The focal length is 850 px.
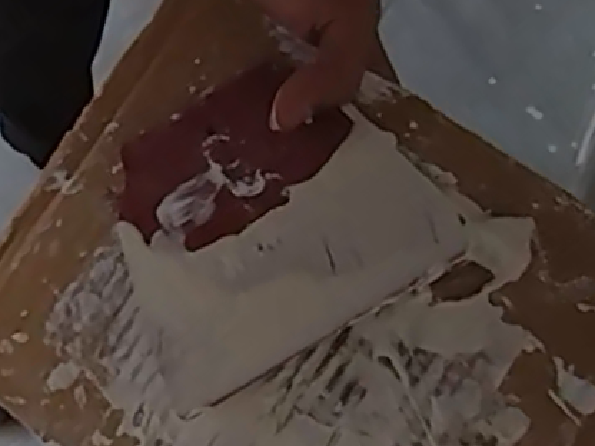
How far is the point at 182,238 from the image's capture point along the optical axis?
0.326m

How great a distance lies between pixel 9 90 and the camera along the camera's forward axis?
0.836 m

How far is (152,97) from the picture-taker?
342mm

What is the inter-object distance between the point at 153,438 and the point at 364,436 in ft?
0.264

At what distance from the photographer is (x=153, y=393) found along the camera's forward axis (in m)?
0.325

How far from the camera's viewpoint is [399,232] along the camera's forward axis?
0.318 meters

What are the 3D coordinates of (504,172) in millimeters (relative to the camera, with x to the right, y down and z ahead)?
(79, -19, 325)

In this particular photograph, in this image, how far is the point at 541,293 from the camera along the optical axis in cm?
32.1

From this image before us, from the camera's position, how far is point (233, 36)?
0.342 metres

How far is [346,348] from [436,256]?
0.159ft

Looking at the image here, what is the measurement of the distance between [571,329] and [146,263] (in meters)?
0.162

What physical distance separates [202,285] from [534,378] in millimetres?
129

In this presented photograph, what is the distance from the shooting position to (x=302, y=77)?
1.049ft

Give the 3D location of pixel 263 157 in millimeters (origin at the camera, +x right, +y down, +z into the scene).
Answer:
(-13, -25, 330)

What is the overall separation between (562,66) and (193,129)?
93.0 centimetres

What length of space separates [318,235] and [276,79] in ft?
0.220

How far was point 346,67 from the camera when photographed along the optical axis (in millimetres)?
321

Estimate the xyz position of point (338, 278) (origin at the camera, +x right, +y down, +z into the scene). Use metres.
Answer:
(0.015, 0.021, 0.316)
